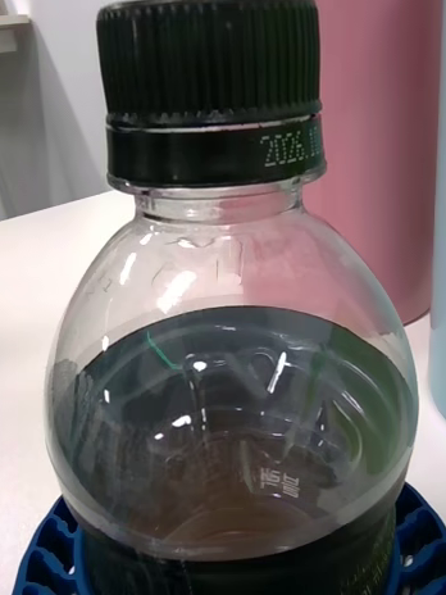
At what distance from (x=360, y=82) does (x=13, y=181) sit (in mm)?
2215

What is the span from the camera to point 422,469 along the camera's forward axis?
22.6 centimetres

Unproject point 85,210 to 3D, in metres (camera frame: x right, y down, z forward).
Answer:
(-0.196, -0.123, 0.730)

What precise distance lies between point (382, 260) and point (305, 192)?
0.07m

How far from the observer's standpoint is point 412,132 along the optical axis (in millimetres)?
280

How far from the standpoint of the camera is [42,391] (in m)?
0.33

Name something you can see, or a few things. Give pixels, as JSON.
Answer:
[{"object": "bottle", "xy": [224, 395]}]

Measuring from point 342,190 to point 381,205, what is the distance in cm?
2.5

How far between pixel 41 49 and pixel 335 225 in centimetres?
125.9

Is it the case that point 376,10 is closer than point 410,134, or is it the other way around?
point 376,10

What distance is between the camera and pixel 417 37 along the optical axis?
260 mm

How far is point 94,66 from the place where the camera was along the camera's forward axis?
41.71 inches

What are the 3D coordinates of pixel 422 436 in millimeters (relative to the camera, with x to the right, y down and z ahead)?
(99, 69, 245)

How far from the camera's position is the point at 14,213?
251.4 cm

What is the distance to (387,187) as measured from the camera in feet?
0.95

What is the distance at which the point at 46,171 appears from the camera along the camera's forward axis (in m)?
1.67

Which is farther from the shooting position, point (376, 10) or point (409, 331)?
point (409, 331)
